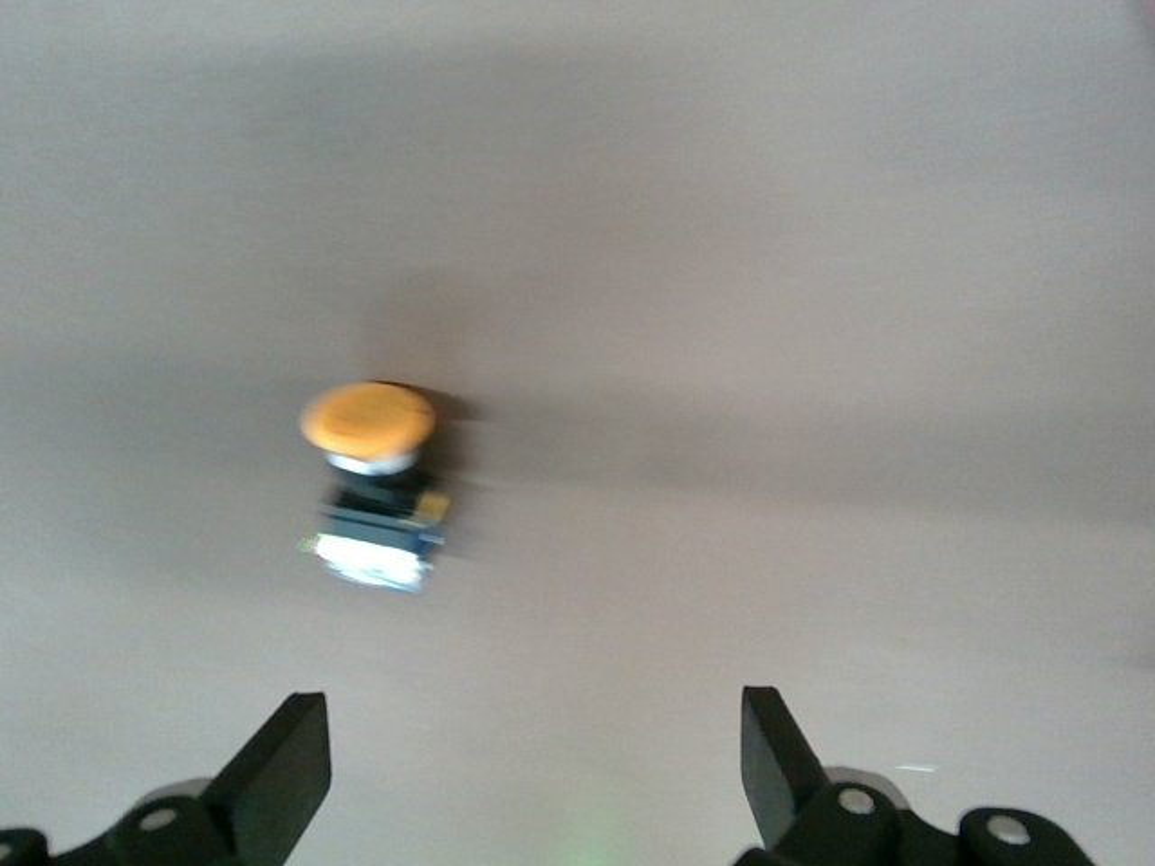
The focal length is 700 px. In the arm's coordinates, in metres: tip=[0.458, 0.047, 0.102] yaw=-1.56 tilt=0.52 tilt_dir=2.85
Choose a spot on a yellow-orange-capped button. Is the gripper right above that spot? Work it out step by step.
Yellow-orange-capped button: at (367, 419)
Where the gripper would land: (605, 444)
Offset right in the picture ≈ -0.080 m
Offset up in the picture ≈ 0.017 m
Picture right, in the arm's axes = (cos(yaw), sin(yaw)) = (cos(-1.56), sin(-1.56)) = (0.011, -1.000)
Picture up, in the arm's axes = (-sin(yaw), cos(yaw)) = (1.000, 0.011)
Move = offset right · picture right + offset up · picture up = -0.080 · (0.011, -1.000) + 0.017 · (1.000, 0.011) = (0.016, 0.080) m
New position = tip + move = (0.458, 0.047) + (0.016, 0.080) = (0.474, 0.127) m
Distance to move = √(0.016² + 0.080²) = 0.082 m
Lined up (within 0.02 m)? 0.082 ≥ 0.02, so no
